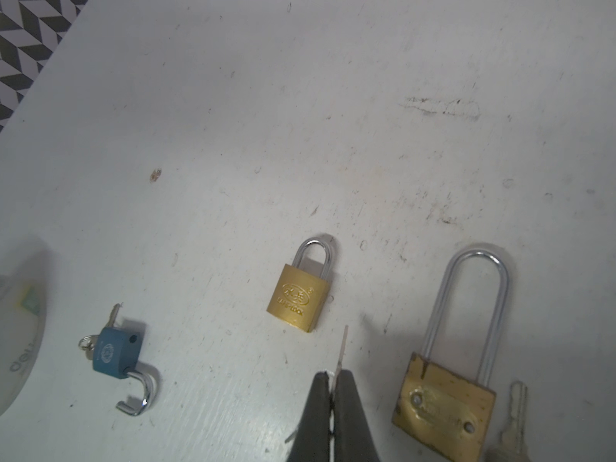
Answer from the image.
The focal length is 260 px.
Question: Which is closer to the camera if you compare the key at [342, 349] and the desk at [329, 119]?
[A] the desk [B] the key
Answer: B

Question: Is point [464, 281] nearer to the camera than the small brass padlock at [298, 297], or the other way round?
[A] the small brass padlock at [298, 297] [B] point [464, 281]
Answer: B

Question: I'd like to know which is nearer the camera: the blue padlock at [117, 356] or point [538, 221].
[A] point [538, 221] [B] the blue padlock at [117, 356]
Answer: A

Question: Estimate the distance between the camera and point [547, 358].
[A] 1.1 cm [B] 8.6 cm [C] 2.2 cm [D] 4.3 cm
Answer: B

Question: Say the depth of point [313, 38].
[A] 19.9 cm [B] 33.2 cm
Answer: A

Question: How far is it from the desk at [329, 119] over to the key at [342, 349]?
[A] 4.9 cm [B] 7.9 cm [C] 20.7 cm [D] 12.8 cm
Answer: D

Question: Give me the depth of point [281, 311].
[A] 6.5 cm [B] 24.6 cm [C] 12.7 cm
Answer: C

